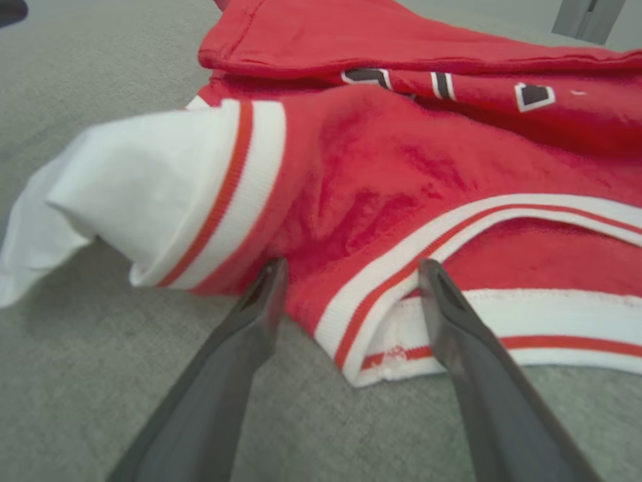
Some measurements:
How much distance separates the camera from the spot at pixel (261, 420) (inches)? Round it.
Approximately 4 in.
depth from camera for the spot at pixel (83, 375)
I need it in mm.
Approximately 108 mm.
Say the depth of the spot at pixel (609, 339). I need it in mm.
Approximately 86 mm.
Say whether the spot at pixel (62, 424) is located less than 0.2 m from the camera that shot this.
Yes.
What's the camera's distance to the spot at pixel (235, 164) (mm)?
Approximately 85 mm.
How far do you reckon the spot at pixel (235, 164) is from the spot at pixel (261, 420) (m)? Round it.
Approximately 0.07 m.
